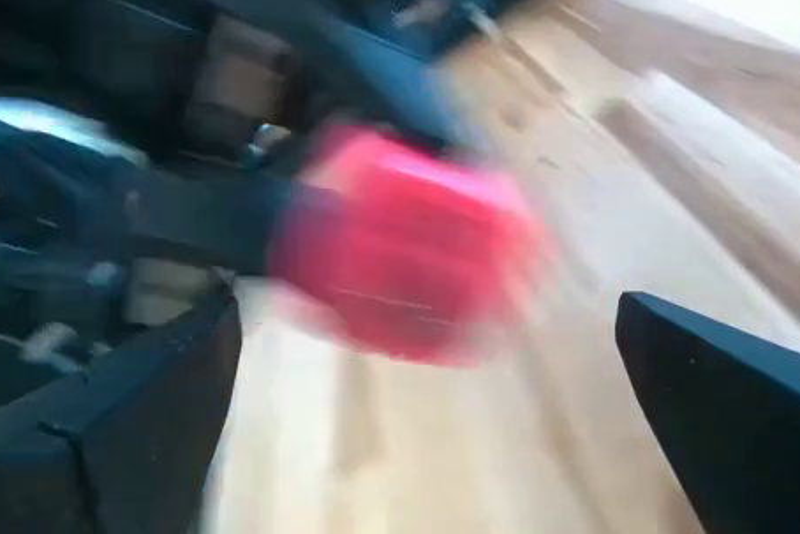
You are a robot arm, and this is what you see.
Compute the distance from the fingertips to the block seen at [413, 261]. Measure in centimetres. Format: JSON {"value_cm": 2.3}
